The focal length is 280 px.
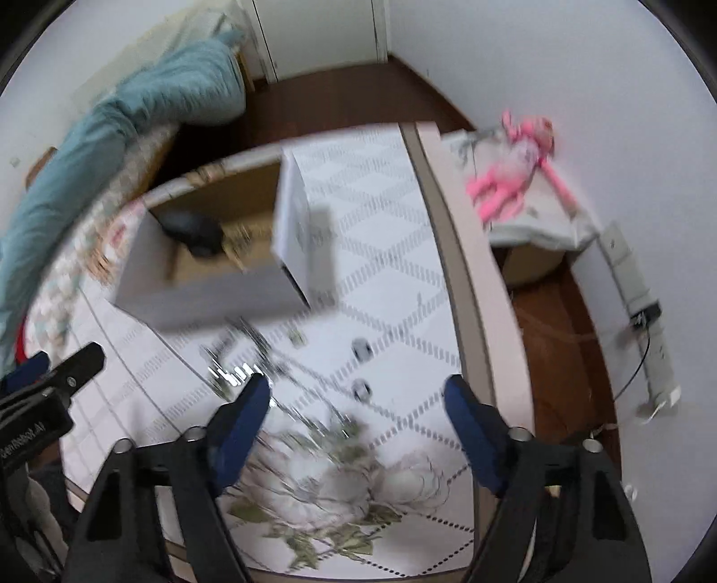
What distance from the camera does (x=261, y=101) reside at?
4.439 ft

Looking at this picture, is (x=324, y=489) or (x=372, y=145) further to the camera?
(x=372, y=145)

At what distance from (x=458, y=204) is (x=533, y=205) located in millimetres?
459

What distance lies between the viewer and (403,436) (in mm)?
179

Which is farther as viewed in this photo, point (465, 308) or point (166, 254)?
point (166, 254)

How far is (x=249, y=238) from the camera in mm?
263

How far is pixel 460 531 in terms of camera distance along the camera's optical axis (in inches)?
5.58

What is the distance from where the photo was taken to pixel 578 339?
1.915 ft

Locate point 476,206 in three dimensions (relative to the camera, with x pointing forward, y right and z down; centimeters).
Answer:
(54.6, 26.4, -22.0)

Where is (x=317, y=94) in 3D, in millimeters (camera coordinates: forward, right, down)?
(1279, -233, -1247)

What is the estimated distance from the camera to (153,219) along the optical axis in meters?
0.236

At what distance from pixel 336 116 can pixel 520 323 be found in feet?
3.933

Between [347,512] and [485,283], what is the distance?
0.702 feet

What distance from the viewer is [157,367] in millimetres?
220

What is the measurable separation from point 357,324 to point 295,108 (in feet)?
5.004

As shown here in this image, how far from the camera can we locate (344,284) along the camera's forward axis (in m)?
0.233

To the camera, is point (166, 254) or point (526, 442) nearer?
point (526, 442)

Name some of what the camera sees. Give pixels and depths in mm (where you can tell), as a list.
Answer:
- silver chain bracelet (238, 363)
- white cardboard box (209, 295): 187 mm
- pink plush toy (516, 170): 535 mm
- black band (192, 231)
- power strip (641, 305)
